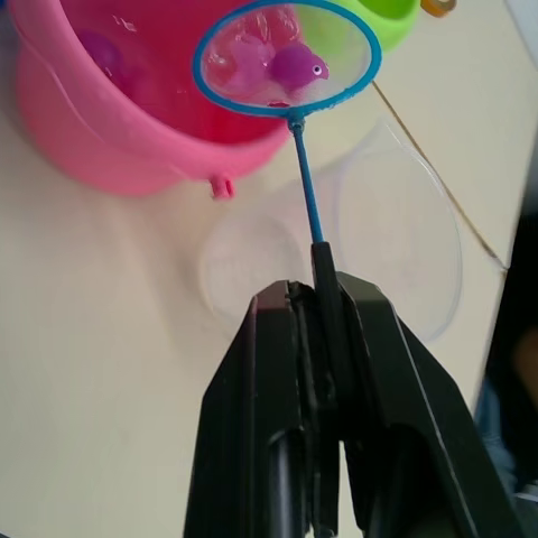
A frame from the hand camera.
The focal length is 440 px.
Q1. Is the pink fish at column 296, row 66's width bigger than 1.4 inches?
A1. no

Q2. depth of the pink fish at column 296, row 66
Write numbers in words.
A2. seven inches

